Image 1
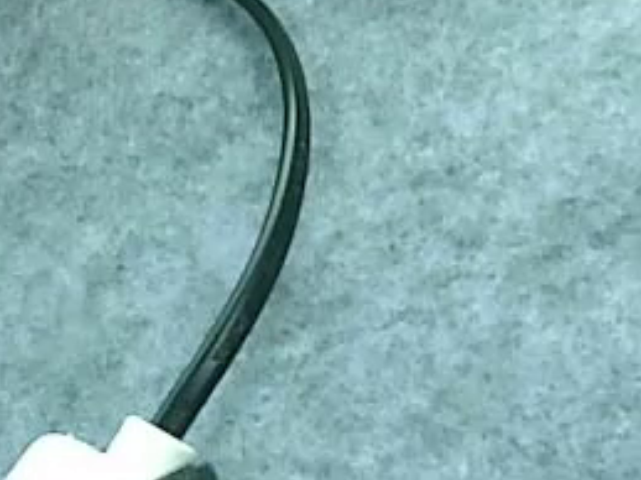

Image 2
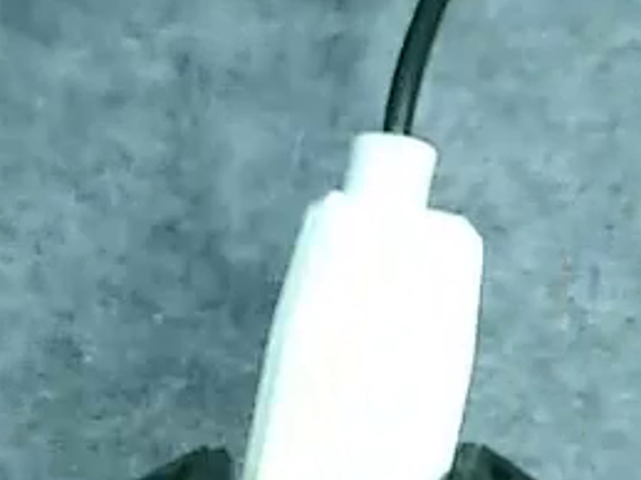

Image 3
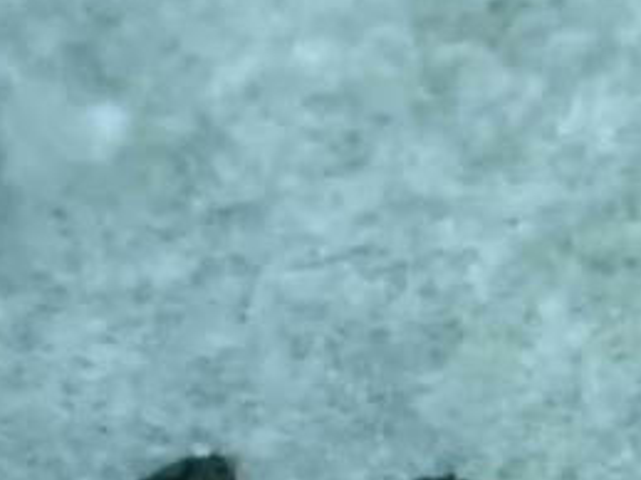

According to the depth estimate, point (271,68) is 9.4cm from the camera.
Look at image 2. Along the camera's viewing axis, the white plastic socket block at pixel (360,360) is 11.9cm out.
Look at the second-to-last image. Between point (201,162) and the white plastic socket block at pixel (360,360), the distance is 4.9cm.
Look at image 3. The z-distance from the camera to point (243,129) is 9.7cm.
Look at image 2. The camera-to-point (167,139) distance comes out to 15.5cm.
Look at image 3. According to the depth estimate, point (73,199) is 9.9cm from the camera.
